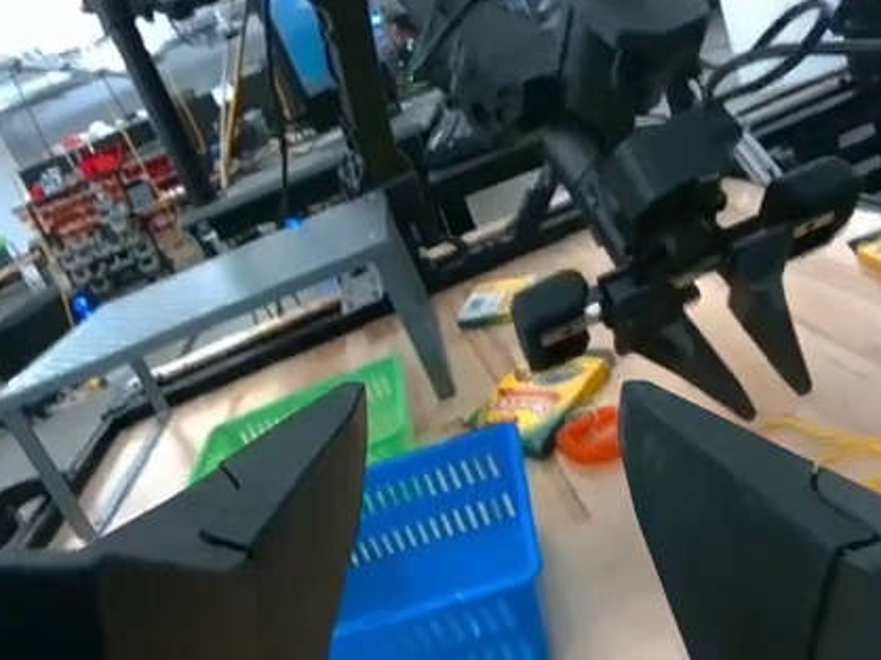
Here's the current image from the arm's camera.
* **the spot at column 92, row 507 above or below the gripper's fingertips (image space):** Below.
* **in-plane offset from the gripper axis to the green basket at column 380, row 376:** Left 0.052 m, down 0.175 m.
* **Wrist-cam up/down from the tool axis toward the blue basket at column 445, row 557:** Down.
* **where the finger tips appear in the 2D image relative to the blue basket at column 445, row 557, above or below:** Above.
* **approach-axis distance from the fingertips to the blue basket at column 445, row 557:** 0.192 m.
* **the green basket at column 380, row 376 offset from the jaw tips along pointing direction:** 0.348 m.
